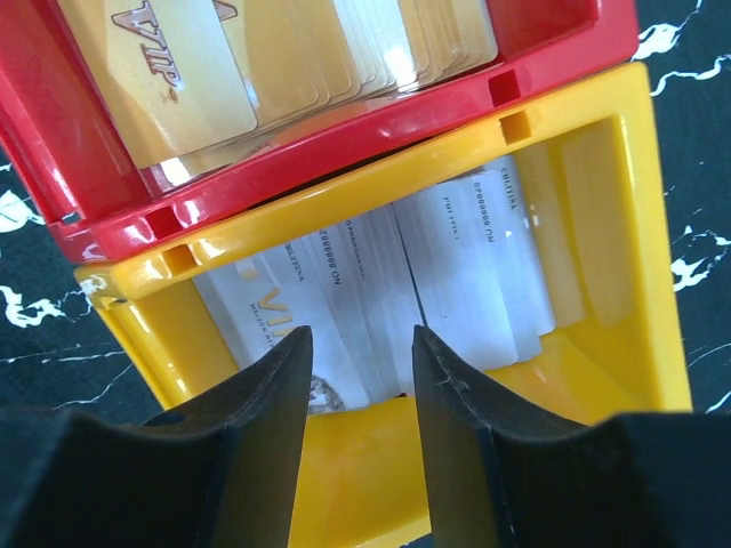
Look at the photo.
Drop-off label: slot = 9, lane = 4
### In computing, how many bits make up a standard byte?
Eight bits

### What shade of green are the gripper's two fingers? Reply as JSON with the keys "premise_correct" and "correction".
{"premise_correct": false, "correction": "The gripper's fingers are black, not green."}

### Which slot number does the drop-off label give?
The label gives slot 9.

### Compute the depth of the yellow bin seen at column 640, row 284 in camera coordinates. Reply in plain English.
Roughly 12.7 cm.

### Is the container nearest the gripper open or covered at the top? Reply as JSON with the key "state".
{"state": "open"}

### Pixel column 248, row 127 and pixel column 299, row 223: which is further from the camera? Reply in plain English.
Probably pixel column 248, row 127.

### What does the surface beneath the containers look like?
Dark with white marble-like veins

